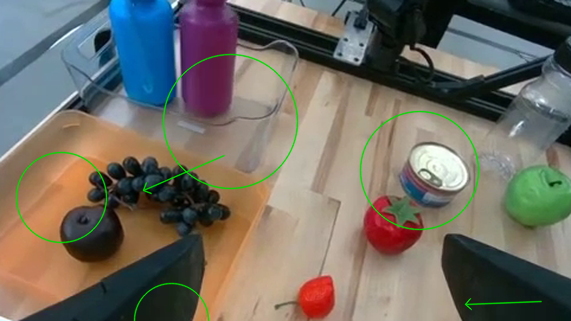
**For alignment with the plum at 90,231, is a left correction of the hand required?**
yes

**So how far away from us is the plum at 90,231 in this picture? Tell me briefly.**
360 mm from the camera.

